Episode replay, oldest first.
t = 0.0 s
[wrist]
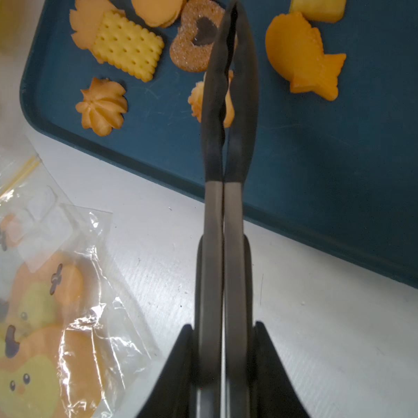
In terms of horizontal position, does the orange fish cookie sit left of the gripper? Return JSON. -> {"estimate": false}
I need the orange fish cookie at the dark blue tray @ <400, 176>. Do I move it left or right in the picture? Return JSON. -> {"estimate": "right"}
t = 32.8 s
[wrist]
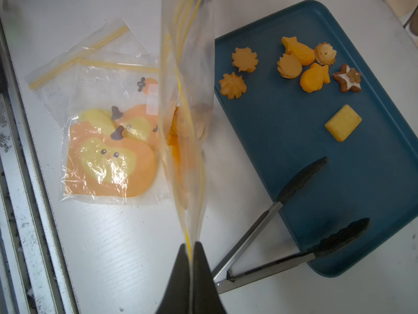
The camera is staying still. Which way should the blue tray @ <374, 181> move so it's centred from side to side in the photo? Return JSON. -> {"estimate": "left"}
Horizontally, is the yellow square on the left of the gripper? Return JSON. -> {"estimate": false}
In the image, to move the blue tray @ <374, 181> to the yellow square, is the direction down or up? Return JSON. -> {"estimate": "up"}
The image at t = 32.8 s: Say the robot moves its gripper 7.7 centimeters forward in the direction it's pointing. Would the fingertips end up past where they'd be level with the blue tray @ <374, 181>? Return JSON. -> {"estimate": false}
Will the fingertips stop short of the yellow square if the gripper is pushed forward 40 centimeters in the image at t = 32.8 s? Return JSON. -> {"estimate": false}
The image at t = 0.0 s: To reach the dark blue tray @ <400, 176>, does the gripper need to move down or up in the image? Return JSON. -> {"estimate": "up"}
